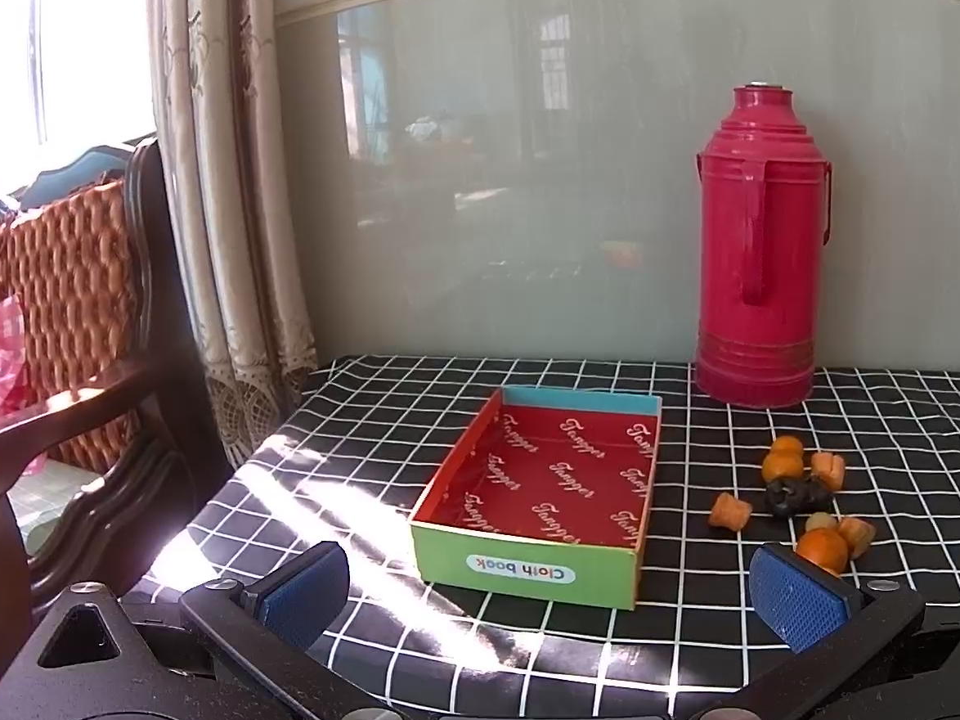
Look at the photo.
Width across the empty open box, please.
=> ~7.4 in
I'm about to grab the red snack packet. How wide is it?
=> No red snack packet visible
